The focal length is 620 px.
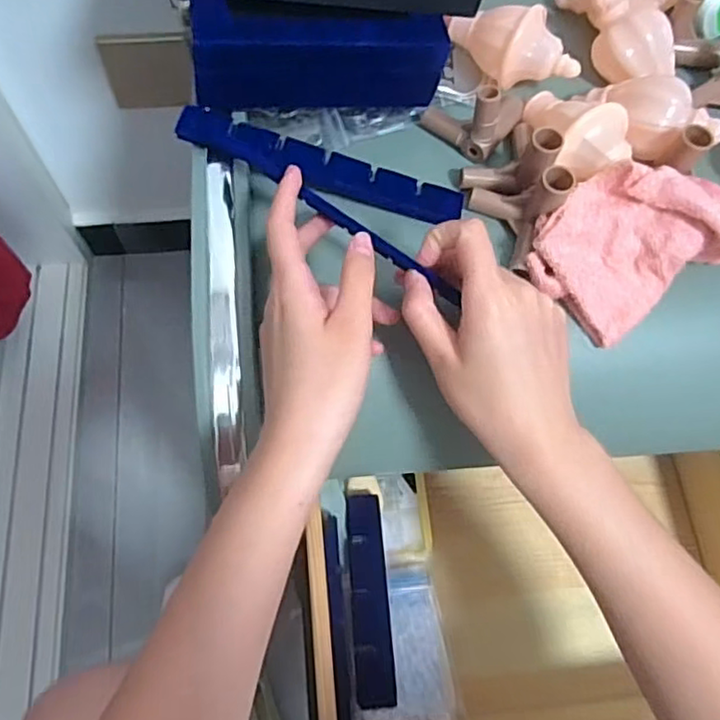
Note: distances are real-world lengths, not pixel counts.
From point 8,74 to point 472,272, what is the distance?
0.544 m

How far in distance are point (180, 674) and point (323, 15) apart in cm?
35.2

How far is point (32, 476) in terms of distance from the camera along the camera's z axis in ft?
2.477

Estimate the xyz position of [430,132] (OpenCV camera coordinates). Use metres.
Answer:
(0.047, -0.157, 0.417)

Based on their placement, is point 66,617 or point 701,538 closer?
point 701,538

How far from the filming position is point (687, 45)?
0.457 m

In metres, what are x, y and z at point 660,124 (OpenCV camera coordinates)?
(0.186, -0.149, 0.391)

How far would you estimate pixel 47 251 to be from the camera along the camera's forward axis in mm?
820

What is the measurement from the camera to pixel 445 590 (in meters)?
0.516

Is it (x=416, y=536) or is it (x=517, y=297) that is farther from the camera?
(x=416, y=536)

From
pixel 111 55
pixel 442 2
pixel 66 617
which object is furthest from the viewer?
pixel 66 617

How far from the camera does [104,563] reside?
29.54 inches

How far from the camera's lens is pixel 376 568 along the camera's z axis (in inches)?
18.05

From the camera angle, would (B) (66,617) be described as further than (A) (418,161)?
Yes

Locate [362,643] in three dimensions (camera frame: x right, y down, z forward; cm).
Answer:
(0.0, 19.0, 44.2)

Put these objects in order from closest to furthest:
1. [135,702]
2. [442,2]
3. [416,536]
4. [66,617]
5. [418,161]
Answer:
[135,702]
[442,2]
[418,161]
[416,536]
[66,617]

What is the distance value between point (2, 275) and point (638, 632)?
694 millimetres

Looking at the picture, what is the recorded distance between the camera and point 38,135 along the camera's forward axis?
66.3 cm

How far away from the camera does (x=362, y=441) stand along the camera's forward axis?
19.93 inches

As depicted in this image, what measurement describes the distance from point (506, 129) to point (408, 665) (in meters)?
0.373

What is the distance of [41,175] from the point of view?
0.717 m

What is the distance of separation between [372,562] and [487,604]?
4.71 inches

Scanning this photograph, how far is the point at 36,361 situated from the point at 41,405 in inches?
2.33
